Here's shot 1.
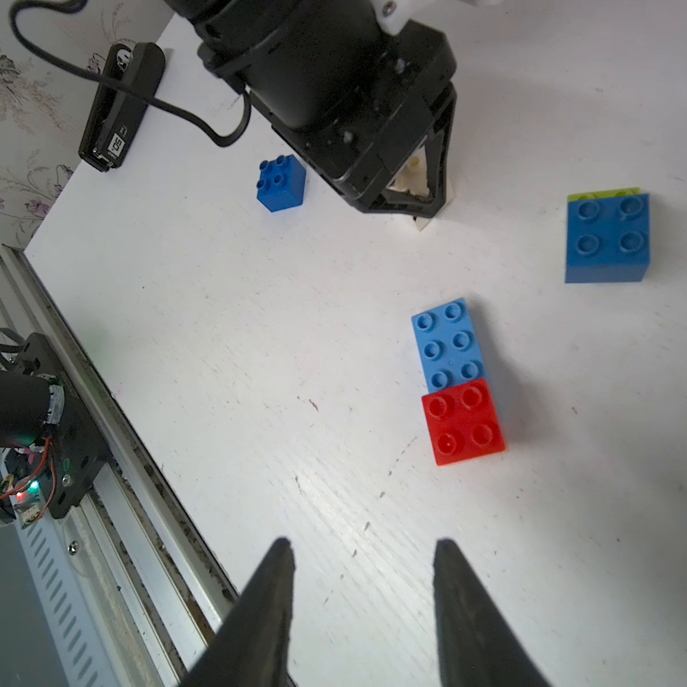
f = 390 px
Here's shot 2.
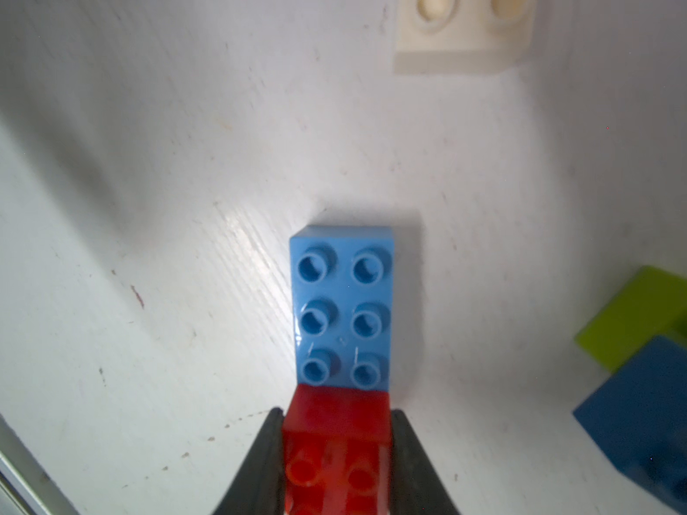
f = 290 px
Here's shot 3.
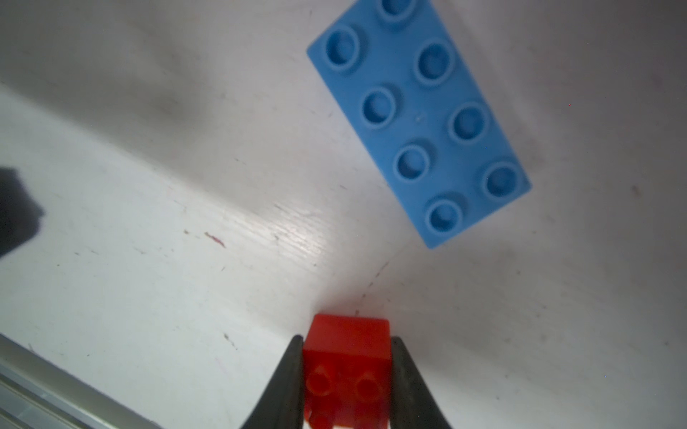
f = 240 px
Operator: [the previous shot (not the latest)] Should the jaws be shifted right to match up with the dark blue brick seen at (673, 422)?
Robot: yes
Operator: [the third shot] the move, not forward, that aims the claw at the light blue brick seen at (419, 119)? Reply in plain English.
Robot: Shift it 0.8 inches right and 3.1 inches up.
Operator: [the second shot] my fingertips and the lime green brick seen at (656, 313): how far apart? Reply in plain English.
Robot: About 3.7 inches.
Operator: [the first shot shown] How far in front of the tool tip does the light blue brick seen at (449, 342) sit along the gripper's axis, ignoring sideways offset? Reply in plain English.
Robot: 4.8 inches along the approach axis.
